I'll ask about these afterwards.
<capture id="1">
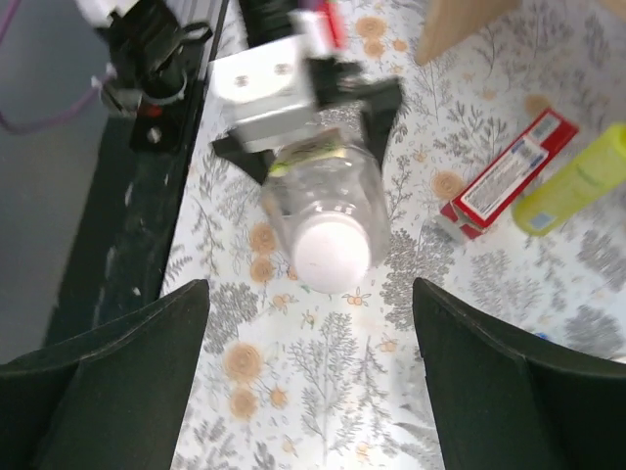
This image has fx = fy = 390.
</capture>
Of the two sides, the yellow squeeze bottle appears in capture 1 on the right.
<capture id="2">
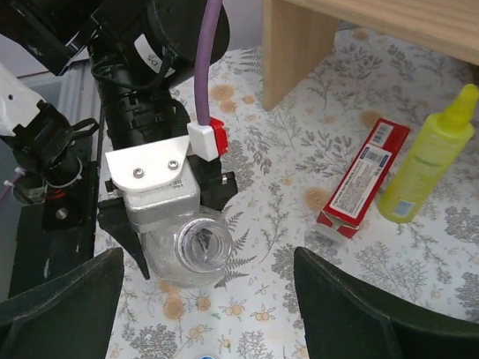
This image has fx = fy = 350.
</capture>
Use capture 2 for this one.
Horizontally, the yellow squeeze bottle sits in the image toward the right.
